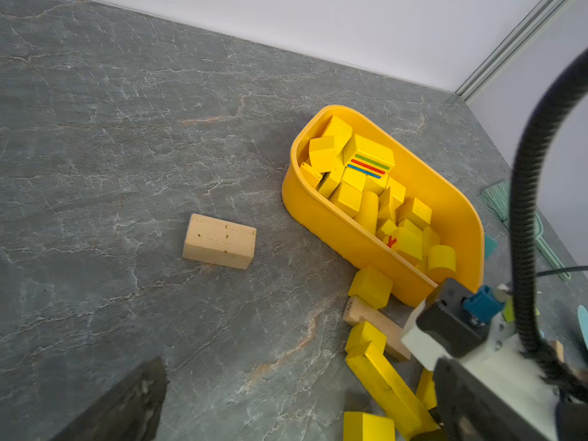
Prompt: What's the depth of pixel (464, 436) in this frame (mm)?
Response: about 81 millimetres

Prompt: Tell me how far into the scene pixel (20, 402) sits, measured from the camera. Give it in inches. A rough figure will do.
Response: about 7 inches

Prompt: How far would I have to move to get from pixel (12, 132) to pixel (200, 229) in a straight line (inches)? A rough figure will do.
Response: about 8 inches

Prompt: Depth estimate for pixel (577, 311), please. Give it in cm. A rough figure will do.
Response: about 42 centimetres

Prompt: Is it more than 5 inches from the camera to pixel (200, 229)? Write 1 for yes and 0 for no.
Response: 1

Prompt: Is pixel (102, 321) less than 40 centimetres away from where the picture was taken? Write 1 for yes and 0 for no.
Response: 1

